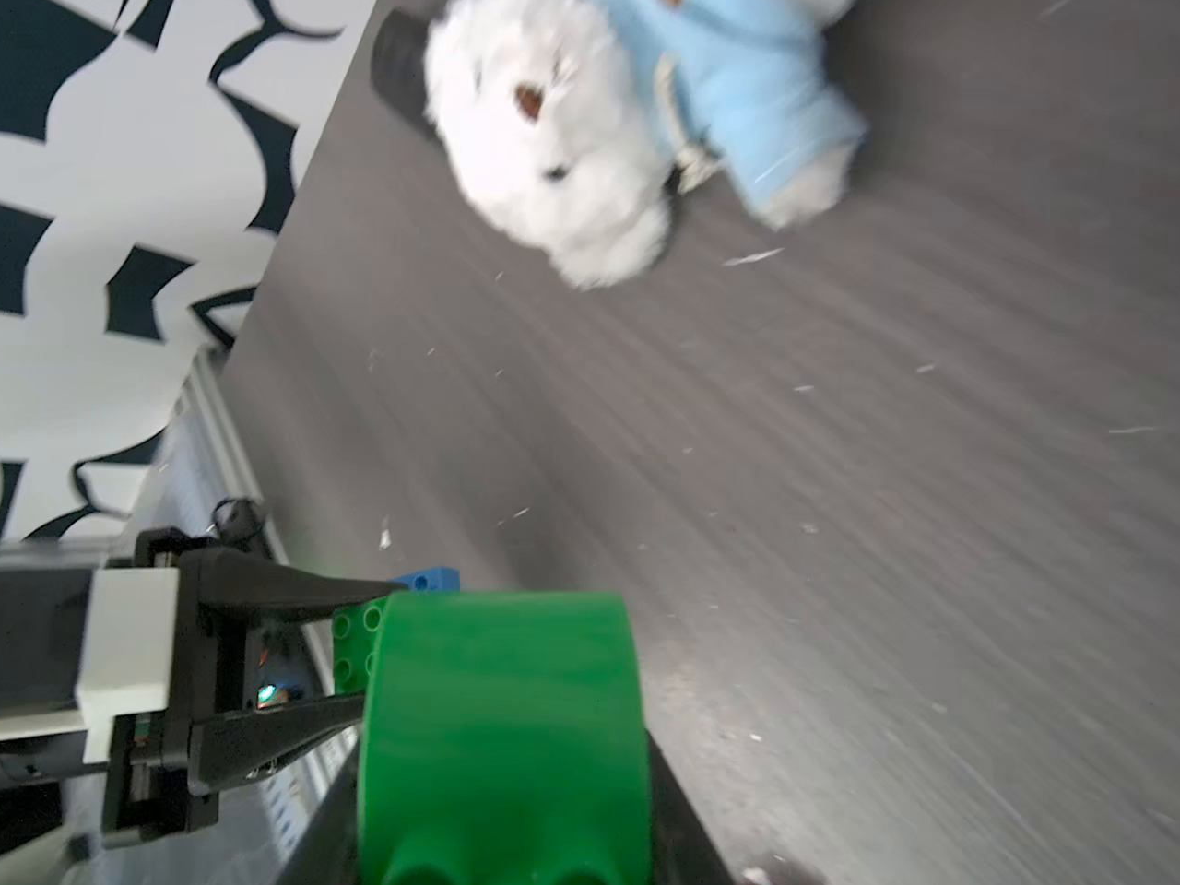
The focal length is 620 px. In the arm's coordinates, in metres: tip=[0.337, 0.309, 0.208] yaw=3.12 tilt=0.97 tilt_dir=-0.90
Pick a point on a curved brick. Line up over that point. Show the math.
Curved brick: pixel (508, 703)
Going straight down, the gripper lands at: (864, 639)
Error right in the picture: about 0.017 m, ignoring height (the point only appears left of the landing spot because of the viewpoint)
Error up in the picture: about 0.012 m, ignoring height (the point only appears below the landing spot because of the viewpoint)
Picture right, in the arm's axes = (cos(yaw), sin(yaw)) = (cos(3.12), sin(3.12)) = (-1.000, 0.022)
Picture up, in the arm's axes = (-sin(yaw), cos(yaw)) = (-0.022, -1.000)
Move = error right * picture right + error up * picture up = 0.017 * (-1.000, 0.022) + 0.012 * (-0.022, -1.000) = (-0.017, -0.012) m
Target = tip + move = (0.337, 0.309) + (-0.017, -0.012) = (0.320, 0.297) m
Length of the move = sqrt((-0.017)^2 + (-0.012)^2) = 0.021 m
Already lined up (within 0.02 m)? 0.021 >= 0.02, so no
